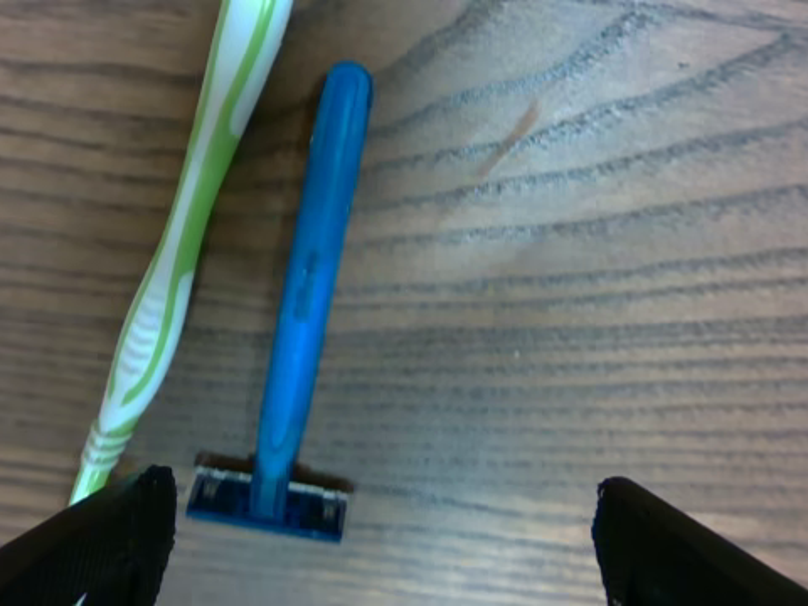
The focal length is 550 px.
Let's figure out how wide the blue razor handle is. (Unit: millimetres) Tell me briefly.
Probably around 10 mm.
Length of the blue razor handle (millimetres)? Tell me briefly.
I'd guess 106 mm.
